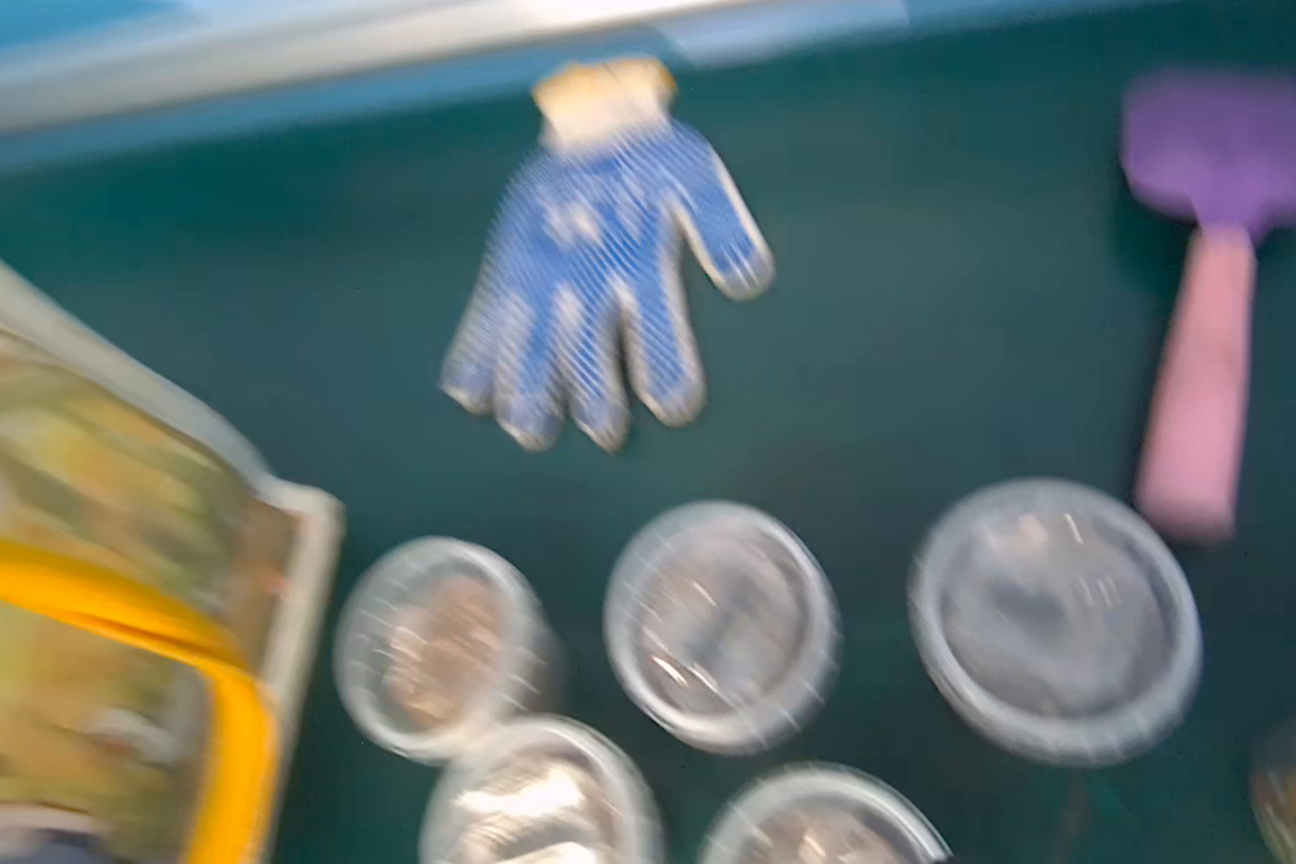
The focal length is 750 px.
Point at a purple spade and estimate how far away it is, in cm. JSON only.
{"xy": [1226, 153], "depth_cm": 31.4}
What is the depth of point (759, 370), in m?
0.356
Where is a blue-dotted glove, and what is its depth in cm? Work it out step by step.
Position in the image: (578, 278)
Edge pixels: (525, 446), (693, 131)
Size in pixels = √((693 − 525)² + (446 − 131)²) = 357 px
True size ≈ 19.3 cm
Distance = focal length × true size / size in pixels = 750 × 19.3 / 357 = 40.5 cm
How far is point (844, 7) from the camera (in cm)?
38.0
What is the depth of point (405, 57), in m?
0.446
